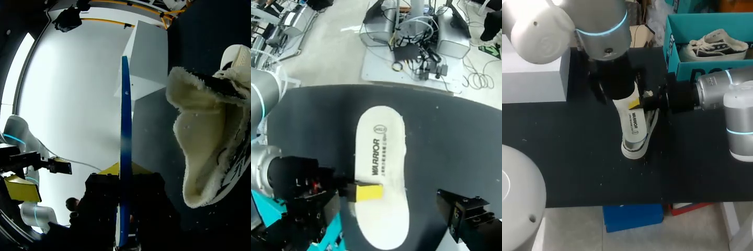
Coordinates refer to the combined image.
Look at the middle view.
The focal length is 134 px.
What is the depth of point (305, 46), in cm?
107.1
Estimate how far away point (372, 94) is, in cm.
33.0
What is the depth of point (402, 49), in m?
0.834
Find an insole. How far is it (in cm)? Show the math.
Location: (379, 174)
Opposite edges: (355, 179), (404, 177)
Span in pixels = √((404 − 355)² + (179 − 177)²) = 49 px
True span ≈ 7.0 cm
Distance = focal length × true span ÷ span in pixels = 134 × 7.0 ÷ 49 = 19.1 cm
